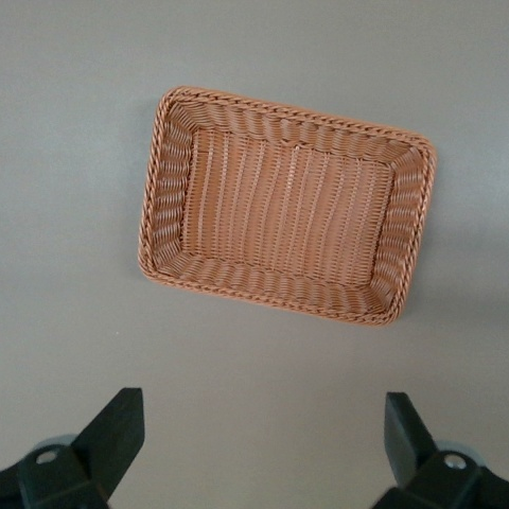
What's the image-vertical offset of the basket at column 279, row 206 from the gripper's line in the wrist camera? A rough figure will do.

up by 10 centimeters

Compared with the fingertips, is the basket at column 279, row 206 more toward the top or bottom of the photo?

top

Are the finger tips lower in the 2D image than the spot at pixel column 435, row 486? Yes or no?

no

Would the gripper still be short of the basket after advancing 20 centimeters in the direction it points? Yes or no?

yes

